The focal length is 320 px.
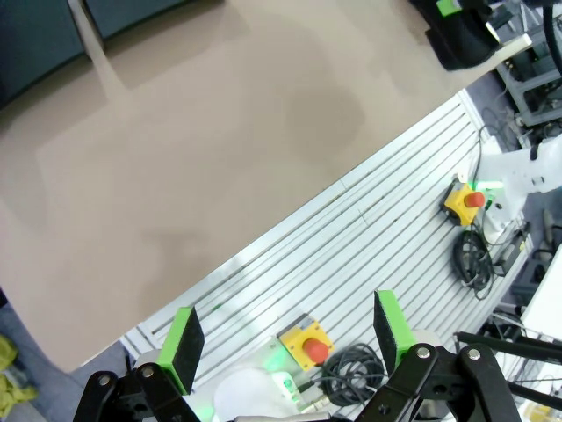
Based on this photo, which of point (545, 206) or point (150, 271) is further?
point (545, 206)

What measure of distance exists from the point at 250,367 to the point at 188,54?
555mm

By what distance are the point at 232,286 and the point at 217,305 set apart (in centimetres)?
4.6

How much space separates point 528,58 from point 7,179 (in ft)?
10.44

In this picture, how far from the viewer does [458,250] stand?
70.5 cm

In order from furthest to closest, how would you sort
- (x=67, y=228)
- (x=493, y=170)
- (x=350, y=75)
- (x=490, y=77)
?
(x=490, y=77) > (x=493, y=170) > (x=350, y=75) > (x=67, y=228)

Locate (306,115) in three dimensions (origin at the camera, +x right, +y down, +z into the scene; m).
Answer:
(0.037, -0.156, 0.476)

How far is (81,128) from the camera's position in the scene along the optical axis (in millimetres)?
374

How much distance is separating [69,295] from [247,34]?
18.62 inches

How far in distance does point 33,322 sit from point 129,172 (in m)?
0.27

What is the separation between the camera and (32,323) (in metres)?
0.34

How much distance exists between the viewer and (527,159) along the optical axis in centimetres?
59.3

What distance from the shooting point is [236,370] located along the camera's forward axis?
0.56 meters

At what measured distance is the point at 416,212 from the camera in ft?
2.29

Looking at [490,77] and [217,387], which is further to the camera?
[490,77]

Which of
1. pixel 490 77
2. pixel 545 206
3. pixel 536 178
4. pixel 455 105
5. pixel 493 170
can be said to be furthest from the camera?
pixel 545 206

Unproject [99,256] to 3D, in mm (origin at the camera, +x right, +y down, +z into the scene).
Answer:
(-246, 53, 380)

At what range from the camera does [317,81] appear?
484 millimetres

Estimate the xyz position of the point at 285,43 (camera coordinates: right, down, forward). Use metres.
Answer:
(0.006, -0.283, 0.470)

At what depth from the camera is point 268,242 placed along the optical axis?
594mm

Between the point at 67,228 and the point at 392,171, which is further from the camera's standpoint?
the point at 392,171

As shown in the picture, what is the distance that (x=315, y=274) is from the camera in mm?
620

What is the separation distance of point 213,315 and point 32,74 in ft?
1.63
